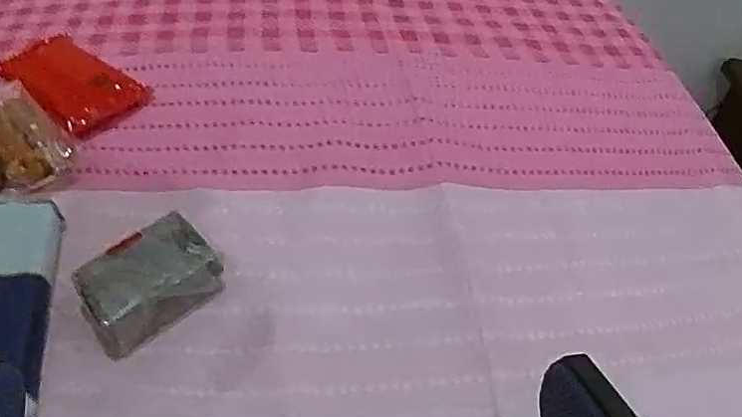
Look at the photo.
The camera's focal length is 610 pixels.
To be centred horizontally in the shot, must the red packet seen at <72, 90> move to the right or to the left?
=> right
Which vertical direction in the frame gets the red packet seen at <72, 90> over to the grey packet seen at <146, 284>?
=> down
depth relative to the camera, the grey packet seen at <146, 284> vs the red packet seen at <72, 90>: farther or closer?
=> closer
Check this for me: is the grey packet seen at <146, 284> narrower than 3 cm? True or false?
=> false
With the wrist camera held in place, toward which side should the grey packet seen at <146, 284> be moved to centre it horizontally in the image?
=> right
